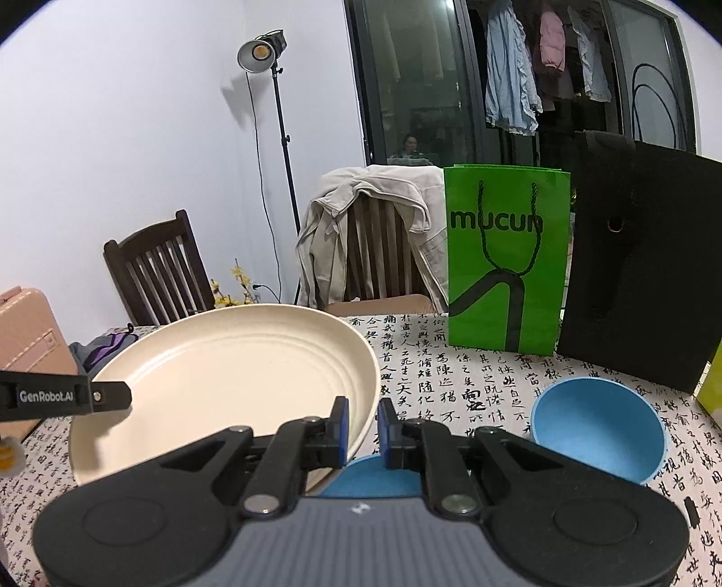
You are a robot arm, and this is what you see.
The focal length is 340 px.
The distance from the camera to the cream plate @ [235, 384] minus the distance to the point at [321, 546] comes out to 0.152 metres.
The distance from the camera to the point at [359, 134] minus the distance to the blue bowl @ [370, 479] comes out to 1.371 metres.
The distance from the camera to the point at [390, 66] minus the distance to the point at [646, 389] comes out to 1.152 metres.
